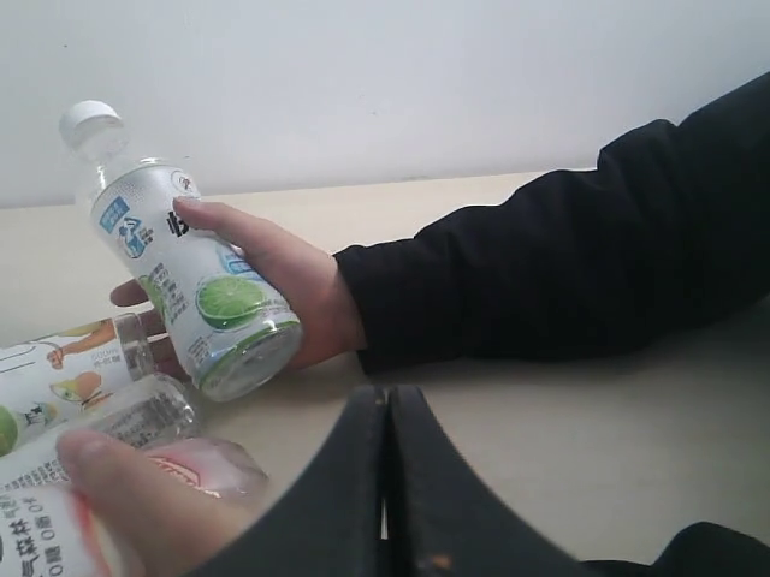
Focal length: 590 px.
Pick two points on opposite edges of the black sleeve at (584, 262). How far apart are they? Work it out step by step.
Real span ≈ 12.3 cm
Edge pixels: (547, 174), (621, 351)
Apparent span = √((621 − 547)² + (351 − 174)²) = 192 px
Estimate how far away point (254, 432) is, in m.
0.373
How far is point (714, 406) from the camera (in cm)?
38.4
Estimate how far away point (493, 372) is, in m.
0.414
